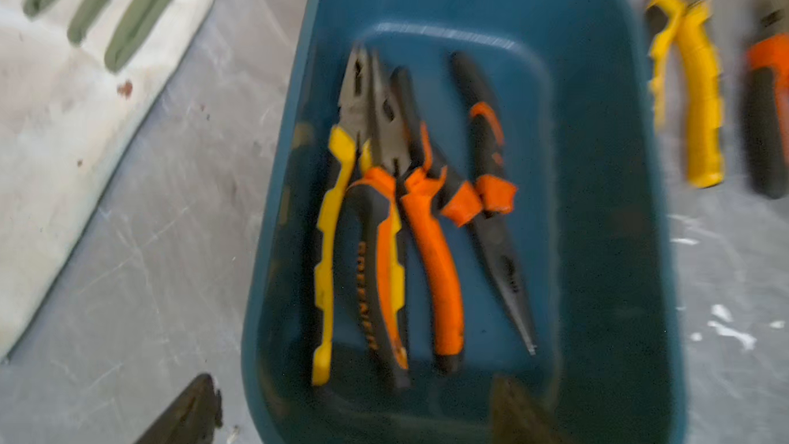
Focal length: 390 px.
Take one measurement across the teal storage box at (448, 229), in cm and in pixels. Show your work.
Actual size ≈ 16.3 cm
Endpoints: (266, 206), (670, 258)
Size in pixels = √((670 − 266)² + (258 − 206)²) = 407 px
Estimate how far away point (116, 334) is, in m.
0.200
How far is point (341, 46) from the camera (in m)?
0.241
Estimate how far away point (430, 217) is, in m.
0.203
